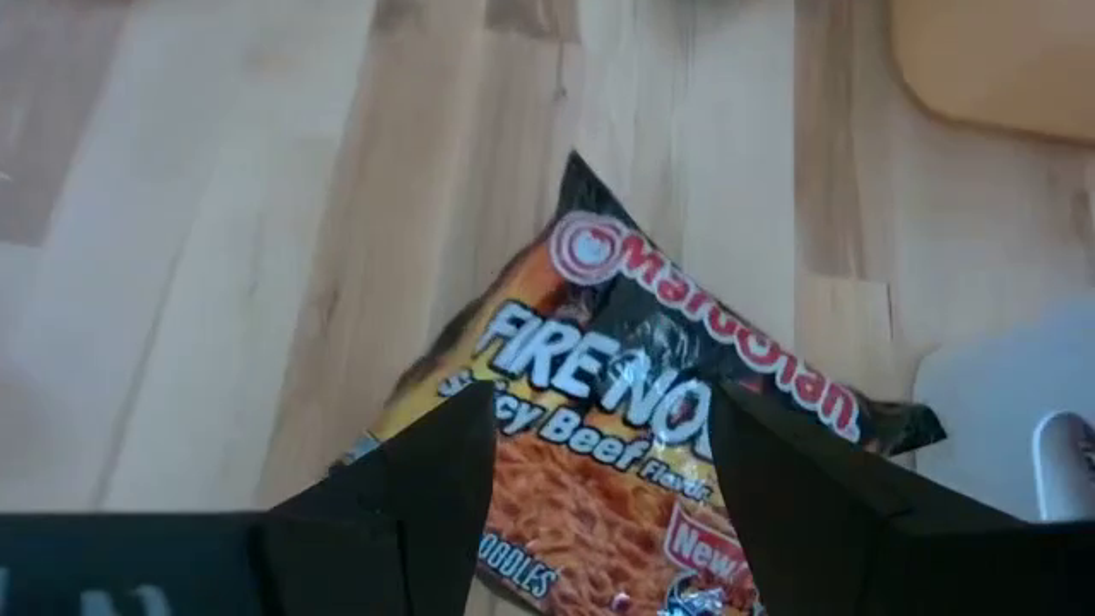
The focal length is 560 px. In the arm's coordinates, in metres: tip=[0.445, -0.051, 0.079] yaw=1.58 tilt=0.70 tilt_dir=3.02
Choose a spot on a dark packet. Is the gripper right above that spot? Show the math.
Dark packet: pixel (642, 426)
Where the gripper would land: (581, 427)
Gap right in the image ~ 0.016 m
Gap up in the image ~ 0.000 m
Image right, in the arm's axes = (cos(yaw), sin(yaw)) = (cos(1.58), sin(1.58)) = (-0.009, 1.000)
Image up, in the arm's axes = (-sin(yaw), cos(yaw)) = (-1.000, -0.009)
Move = gap right * image right + gap up * image up = 0.016 * (-0.009, 1.000) + 0.000 * (-1.000, -0.009) = (0.000, 0.016) m
Target = tip + move = (0.445, -0.051) + (0.000, 0.016) = (0.445, -0.035) m
Length of the move = sqrt(0.000**2 + 0.016**2) = 0.016 m
Lined up (within 0.02 m)? 0.016 < 0.02, so yes
